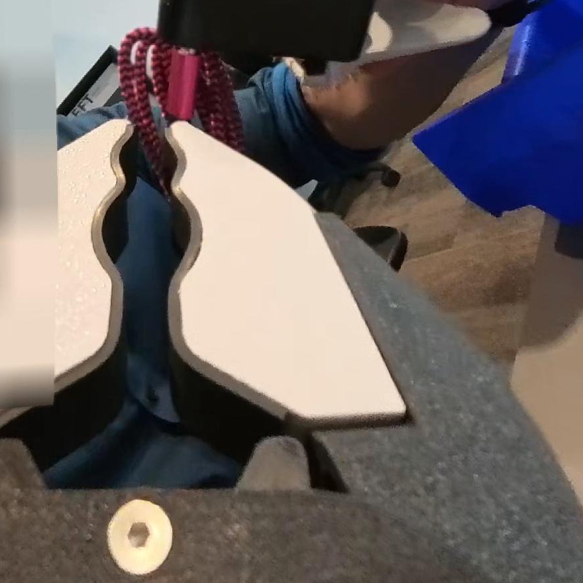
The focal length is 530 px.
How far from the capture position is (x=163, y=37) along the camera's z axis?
0.430 ft

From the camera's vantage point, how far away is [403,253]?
21.95 inches

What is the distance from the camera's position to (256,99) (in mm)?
457

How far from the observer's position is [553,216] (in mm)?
334

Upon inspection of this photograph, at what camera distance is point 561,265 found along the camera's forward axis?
1.088 ft

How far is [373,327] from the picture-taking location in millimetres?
83

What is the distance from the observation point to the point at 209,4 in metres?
0.13

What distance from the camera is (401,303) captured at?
87 millimetres
